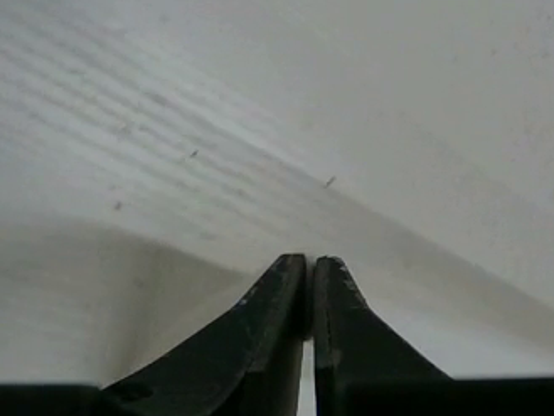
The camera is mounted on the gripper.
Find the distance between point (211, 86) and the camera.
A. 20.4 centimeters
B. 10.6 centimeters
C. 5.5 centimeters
A
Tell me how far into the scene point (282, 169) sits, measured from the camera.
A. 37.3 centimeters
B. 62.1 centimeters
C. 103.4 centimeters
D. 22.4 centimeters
D
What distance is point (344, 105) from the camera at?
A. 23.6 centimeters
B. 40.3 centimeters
A
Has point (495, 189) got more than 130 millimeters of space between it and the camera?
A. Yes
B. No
A
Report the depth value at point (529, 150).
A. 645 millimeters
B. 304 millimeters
B
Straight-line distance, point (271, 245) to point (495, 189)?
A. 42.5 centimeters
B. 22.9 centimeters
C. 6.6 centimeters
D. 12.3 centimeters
D
